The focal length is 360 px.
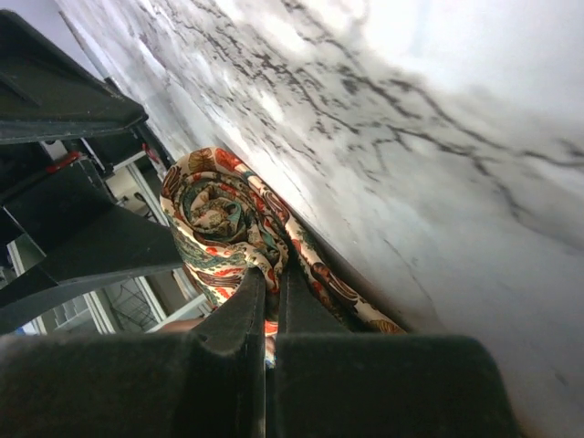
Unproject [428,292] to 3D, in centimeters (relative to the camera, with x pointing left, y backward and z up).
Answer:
(-2.8, -7.5, -1.5)

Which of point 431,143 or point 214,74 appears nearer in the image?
point 431,143

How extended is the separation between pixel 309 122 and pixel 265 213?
63 mm

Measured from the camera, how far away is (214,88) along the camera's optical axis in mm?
118

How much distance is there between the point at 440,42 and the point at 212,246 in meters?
0.104

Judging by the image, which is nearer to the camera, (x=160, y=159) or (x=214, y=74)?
(x=214, y=74)

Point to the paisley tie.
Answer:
[224, 229]

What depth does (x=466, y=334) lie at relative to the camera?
0.071m

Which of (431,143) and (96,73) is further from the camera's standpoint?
(96,73)

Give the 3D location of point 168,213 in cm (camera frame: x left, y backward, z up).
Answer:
(4.9, -13.8, 0.3)

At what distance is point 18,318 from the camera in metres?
0.193

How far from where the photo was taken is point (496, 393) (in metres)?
0.031

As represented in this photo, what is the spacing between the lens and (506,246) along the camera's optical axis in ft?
0.158

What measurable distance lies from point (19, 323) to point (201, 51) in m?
0.186

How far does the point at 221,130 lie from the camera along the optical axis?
0.466ft

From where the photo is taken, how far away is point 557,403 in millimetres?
59

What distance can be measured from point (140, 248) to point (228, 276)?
9.4 centimetres

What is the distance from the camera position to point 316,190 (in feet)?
0.311
